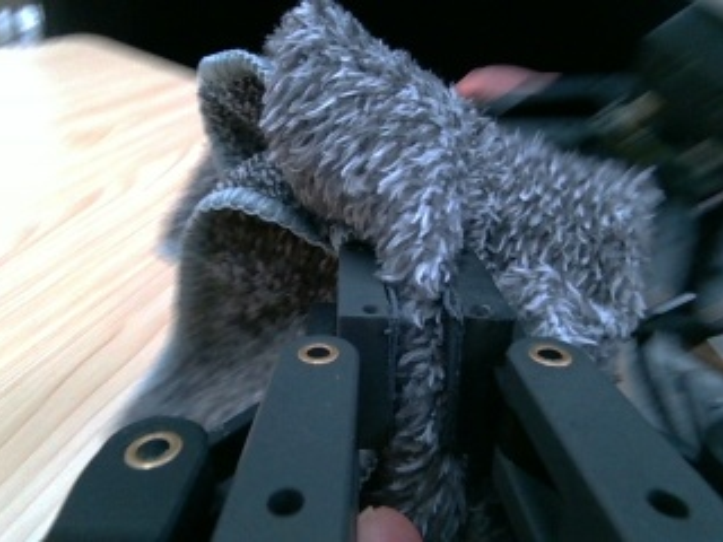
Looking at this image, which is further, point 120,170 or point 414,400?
point 120,170

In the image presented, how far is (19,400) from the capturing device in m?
0.197

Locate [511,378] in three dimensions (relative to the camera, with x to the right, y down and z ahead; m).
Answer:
(0.022, 0.016, 0.071)

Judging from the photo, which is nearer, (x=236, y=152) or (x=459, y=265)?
(x=459, y=265)

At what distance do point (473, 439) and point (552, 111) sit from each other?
0.139m

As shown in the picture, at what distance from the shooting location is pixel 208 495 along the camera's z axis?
6.0 centimetres

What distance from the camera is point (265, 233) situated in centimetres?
12.9

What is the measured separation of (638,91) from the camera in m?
0.165

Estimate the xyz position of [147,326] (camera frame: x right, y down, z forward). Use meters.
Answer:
(-0.107, 0.028, 0.244)

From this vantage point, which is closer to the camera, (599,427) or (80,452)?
(599,427)

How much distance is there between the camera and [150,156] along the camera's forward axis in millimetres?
374

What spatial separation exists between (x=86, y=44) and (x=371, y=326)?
608 mm

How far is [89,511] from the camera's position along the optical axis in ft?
0.162

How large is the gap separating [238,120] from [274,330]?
0.061 metres

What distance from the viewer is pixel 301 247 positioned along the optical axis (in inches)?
4.93

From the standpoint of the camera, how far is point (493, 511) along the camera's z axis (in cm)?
8.5

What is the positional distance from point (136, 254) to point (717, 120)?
277 mm
